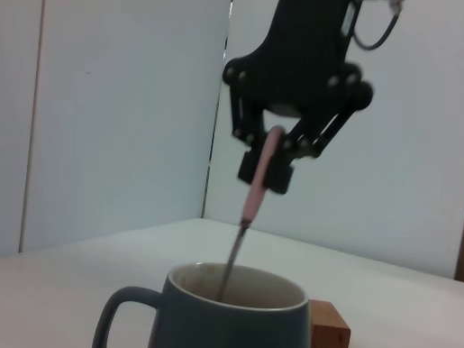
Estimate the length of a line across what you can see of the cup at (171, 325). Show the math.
Actual size: about 12.0 cm
Edges: (97, 325), (309, 325)
Apparent size = 309 - 97 = 212 px
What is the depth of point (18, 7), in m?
0.565
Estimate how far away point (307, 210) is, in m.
0.908
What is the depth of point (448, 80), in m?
0.799
